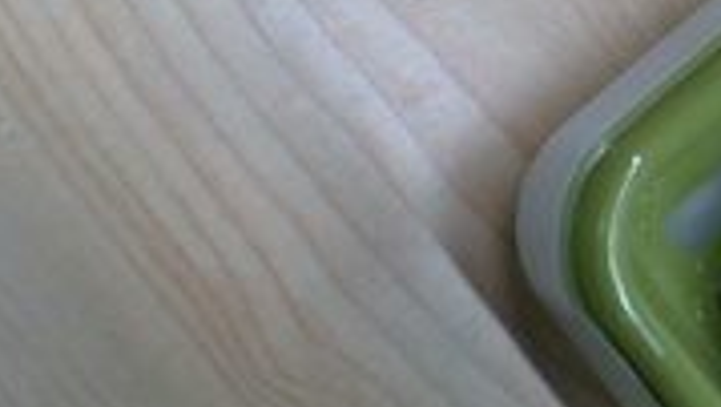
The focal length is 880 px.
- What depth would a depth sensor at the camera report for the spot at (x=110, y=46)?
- ~0.152 m
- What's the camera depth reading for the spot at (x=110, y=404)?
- ~0.158 m
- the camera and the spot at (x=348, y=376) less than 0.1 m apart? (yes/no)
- no
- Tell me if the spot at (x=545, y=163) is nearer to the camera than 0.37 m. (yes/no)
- yes
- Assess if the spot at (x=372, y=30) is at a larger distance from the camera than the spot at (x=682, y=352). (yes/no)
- yes
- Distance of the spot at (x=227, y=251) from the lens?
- ~0.159 m
